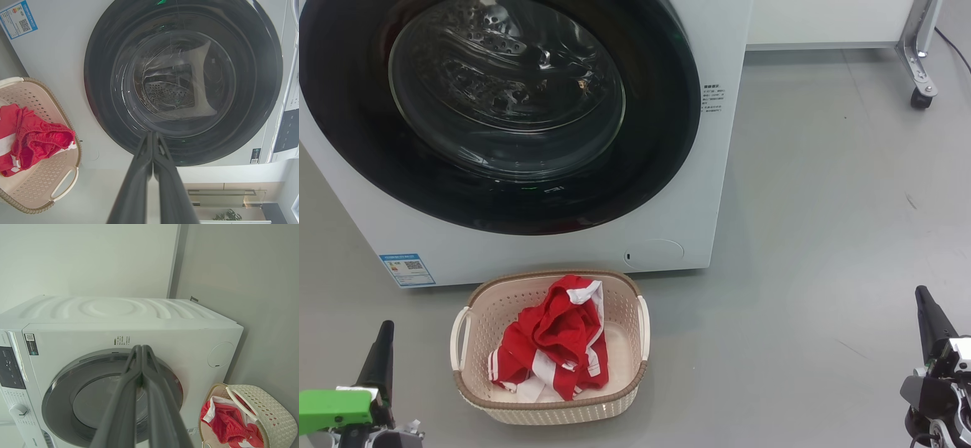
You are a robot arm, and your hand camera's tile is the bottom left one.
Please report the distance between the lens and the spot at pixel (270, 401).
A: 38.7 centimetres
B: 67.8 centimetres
A
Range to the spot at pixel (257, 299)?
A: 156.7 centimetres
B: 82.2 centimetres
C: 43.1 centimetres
C
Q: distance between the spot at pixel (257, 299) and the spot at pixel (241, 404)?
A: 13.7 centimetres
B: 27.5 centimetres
B
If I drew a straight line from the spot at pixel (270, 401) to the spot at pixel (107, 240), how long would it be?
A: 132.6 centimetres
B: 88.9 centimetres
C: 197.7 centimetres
B
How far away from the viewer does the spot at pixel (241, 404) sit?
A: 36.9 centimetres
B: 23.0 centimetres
A
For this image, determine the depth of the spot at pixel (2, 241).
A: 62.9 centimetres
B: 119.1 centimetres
A
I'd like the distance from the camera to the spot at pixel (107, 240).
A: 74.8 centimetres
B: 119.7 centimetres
A
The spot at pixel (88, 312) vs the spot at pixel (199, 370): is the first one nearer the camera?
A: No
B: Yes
B
